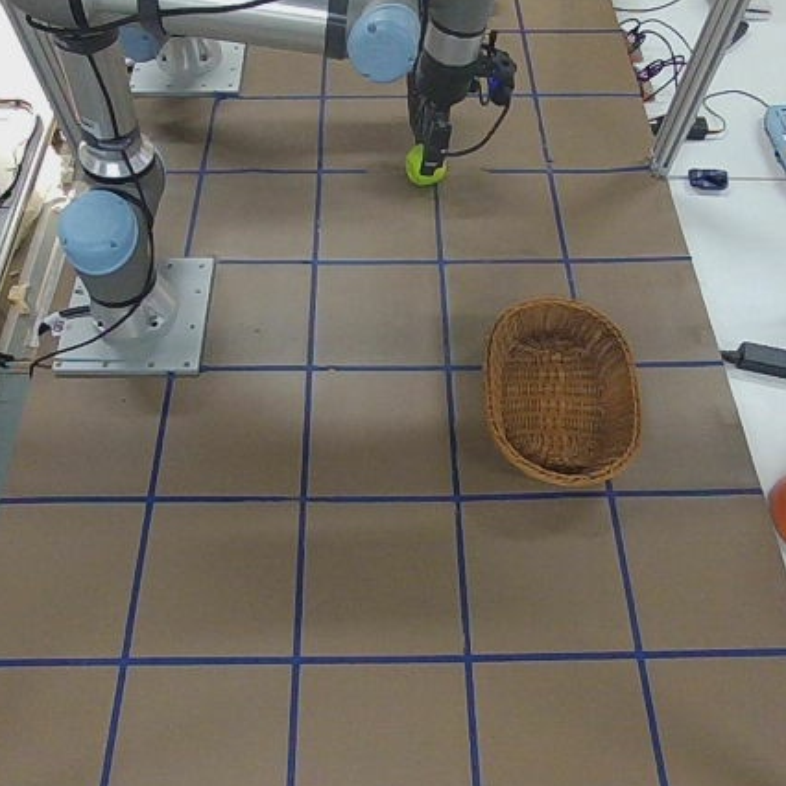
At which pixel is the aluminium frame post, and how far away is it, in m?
(718, 28), 1.134 m
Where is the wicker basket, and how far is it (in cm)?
(563, 388), 114.0 cm
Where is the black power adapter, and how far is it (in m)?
(748, 357), 1.257 m
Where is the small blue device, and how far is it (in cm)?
(705, 179), 149.4 cm
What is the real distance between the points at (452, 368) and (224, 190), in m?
0.617
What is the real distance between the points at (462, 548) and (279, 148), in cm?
94.1
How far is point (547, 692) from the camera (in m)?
0.925
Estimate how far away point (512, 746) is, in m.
0.891
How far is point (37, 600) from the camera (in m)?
0.990
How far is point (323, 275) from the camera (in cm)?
128.7
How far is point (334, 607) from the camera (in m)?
0.983
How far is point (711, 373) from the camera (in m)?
1.174
